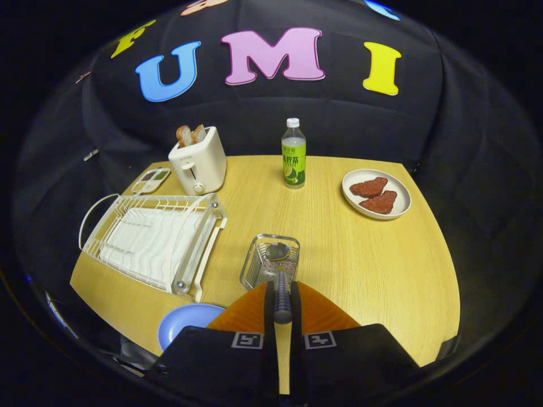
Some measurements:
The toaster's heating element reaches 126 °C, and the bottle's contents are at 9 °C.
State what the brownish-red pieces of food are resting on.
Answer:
The brownish-red pieces of food are on a round white plate.
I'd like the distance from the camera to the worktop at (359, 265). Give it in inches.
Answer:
11.3 in
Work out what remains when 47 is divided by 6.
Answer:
The remainder is 5.
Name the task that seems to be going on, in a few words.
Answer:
Reaching toward a small wire basket.
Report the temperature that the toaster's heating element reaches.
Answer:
The toaster's heating element reaches 126 °C.
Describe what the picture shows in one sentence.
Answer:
A gripper reaches over a wooden table holding a dish rack, a toaster with bread, a green-labelled bottle, a small wire basket, a blue dish and a white plate of brownish-red food, with colourful letters on a black cloth behind.
